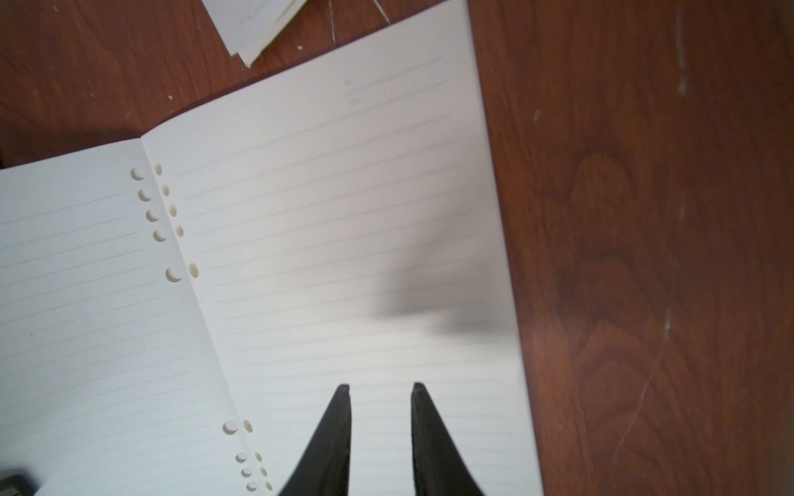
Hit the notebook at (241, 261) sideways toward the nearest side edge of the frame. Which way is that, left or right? left
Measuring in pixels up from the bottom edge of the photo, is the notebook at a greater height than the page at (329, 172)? no
